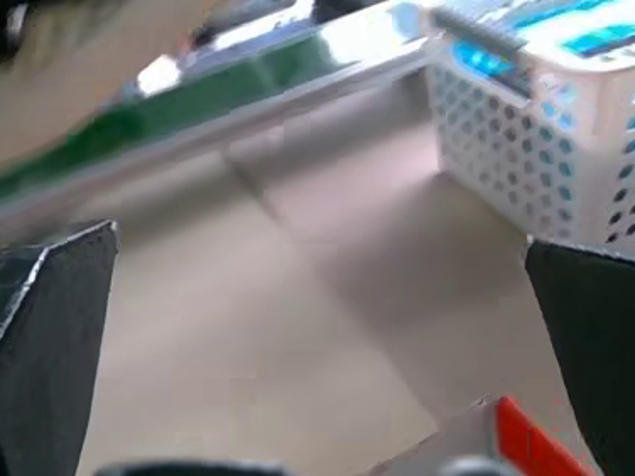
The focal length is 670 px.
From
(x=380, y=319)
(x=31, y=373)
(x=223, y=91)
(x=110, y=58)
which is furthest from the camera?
(x=223, y=91)

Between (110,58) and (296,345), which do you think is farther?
(296,345)

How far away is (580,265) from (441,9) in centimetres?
31.7

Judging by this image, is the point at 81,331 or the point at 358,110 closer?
the point at 81,331

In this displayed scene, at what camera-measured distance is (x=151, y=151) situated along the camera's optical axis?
1.417 feet

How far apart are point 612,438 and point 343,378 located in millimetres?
261

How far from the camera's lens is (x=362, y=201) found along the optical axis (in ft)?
1.477

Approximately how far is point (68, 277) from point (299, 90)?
1.323 feet

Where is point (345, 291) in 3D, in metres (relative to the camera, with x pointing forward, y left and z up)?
(0.387, -0.016, -0.031)

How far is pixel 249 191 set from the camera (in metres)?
0.486

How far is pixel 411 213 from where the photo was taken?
42.9cm

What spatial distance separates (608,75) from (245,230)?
9.68 inches

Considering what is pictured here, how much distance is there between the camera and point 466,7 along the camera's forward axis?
1.373 feet

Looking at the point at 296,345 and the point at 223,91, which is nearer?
the point at 296,345

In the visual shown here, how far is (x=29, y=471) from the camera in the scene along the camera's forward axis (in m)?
0.065

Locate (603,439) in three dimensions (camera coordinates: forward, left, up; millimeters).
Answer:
(85, -35, -25)

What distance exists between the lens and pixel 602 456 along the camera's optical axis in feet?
0.280

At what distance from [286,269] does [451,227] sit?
0.340 ft

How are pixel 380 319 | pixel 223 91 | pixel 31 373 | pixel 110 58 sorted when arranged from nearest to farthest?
pixel 31 373
pixel 110 58
pixel 380 319
pixel 223 91

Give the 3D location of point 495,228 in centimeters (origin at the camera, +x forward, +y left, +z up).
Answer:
(40.2, -10.5, 0.5)

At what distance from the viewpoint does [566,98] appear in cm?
30.9

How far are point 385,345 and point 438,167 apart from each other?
6.38 inches

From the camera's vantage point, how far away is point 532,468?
9.46 inches
